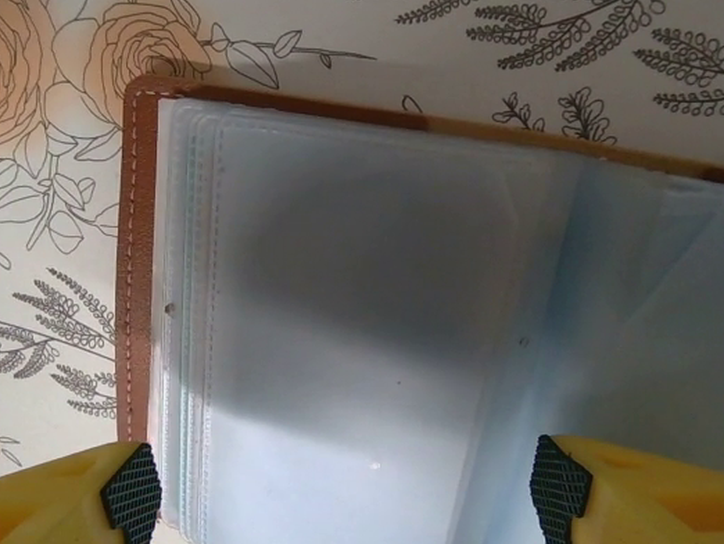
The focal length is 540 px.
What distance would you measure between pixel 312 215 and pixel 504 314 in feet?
0.117

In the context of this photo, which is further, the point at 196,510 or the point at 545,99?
the point at 196,510

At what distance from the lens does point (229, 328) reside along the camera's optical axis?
0.102 meters

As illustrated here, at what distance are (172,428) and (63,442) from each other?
0.048m

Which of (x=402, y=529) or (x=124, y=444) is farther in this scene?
(x=402, y=529)

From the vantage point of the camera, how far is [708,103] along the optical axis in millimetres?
87

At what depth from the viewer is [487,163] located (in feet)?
0.271

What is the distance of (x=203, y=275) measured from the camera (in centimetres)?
10.0

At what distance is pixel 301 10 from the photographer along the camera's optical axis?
0.311 ft

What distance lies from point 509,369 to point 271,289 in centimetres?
4.4

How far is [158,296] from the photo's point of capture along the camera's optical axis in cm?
11.0

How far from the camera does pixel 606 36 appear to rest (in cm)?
8.7

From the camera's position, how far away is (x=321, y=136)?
87 millimetres

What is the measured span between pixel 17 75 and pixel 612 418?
0.137 metres

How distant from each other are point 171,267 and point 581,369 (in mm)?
78

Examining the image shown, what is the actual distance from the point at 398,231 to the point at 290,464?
53 millimetres

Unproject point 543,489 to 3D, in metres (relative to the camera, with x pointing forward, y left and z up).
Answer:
(0.093, -0.030, -0.037)

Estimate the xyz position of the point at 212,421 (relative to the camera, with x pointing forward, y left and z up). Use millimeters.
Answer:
(109, 30, -30)

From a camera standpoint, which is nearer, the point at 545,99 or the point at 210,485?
the point at 545,99

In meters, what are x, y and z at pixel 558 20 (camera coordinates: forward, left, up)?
(0.088, -0.032, 0.041)

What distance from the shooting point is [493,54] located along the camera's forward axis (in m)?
0.091
